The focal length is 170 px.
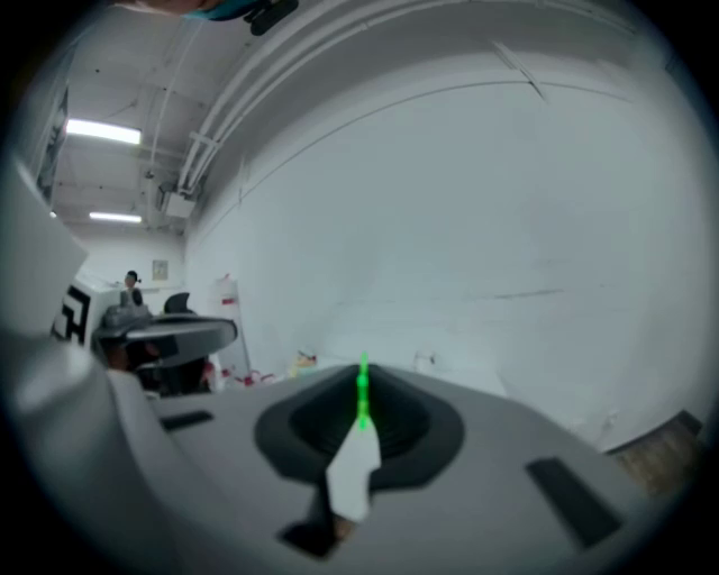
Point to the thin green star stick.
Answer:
(361, 395)

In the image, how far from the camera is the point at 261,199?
1.20m

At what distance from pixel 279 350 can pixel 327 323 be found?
572 mm

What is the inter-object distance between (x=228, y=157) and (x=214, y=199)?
0.65m

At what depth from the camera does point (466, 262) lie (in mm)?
586

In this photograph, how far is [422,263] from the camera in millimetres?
667

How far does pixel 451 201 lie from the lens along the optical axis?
596 millimetres

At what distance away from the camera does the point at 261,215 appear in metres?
1.20

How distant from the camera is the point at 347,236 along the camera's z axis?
82.4 centimetres

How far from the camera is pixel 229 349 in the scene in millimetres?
1343

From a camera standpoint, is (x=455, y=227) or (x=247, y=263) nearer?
(x=455, y=227)

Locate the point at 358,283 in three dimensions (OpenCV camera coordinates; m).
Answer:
(-0.017, 0.001, 0.806)

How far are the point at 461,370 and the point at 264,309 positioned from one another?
4.367 ft

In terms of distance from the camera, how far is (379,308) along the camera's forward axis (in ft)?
2.51

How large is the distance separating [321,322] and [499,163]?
114.0cm

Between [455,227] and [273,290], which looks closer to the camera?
[455,227]

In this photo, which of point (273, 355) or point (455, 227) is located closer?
point (455, 227)

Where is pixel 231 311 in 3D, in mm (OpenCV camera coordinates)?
(-1262, 275, 1396)
